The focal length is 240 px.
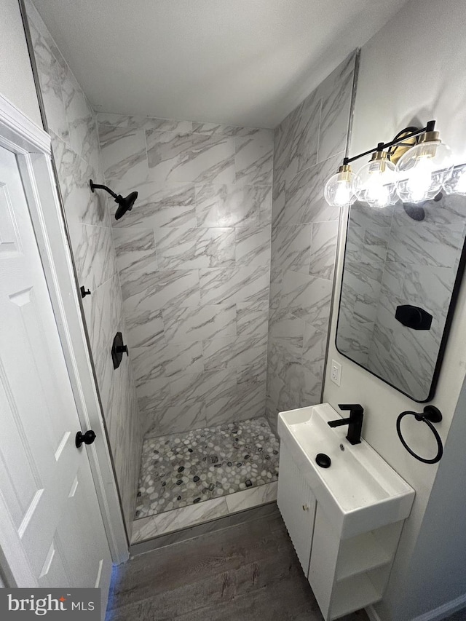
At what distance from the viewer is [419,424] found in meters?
0.94

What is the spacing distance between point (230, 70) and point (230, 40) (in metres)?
0.19

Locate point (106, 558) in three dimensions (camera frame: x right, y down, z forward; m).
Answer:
(-0.69, 1.35, 1.31)

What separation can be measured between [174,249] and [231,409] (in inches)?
65.4

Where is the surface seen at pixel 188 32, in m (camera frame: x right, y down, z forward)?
(-0.18, -1.13, 0.98)

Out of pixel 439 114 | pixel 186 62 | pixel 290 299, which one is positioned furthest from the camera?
pixel 290 299

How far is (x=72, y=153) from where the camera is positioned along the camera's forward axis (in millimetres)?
1131

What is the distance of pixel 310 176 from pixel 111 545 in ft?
8.11

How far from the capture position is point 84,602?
93cm

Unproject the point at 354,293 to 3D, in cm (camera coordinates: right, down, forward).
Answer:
(62, -9, 123)

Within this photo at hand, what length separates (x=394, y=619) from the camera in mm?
1093

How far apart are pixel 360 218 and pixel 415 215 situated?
0.26 meters

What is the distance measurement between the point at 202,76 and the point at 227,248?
105 cm

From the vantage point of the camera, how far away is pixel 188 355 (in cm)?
221

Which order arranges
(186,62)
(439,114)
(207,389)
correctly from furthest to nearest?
(207,389), (186,62), (439,114)

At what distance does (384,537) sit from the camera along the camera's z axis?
1129 millimetres

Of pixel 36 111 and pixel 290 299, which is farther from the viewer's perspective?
pixel 290 299

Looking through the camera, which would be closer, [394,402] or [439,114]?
[439,114]

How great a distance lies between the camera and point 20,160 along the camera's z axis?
83 cm

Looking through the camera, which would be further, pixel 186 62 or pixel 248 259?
pixel 248 259

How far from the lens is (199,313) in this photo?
213 centimetres

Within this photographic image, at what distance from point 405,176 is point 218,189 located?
53.0 inches

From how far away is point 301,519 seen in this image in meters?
1.28
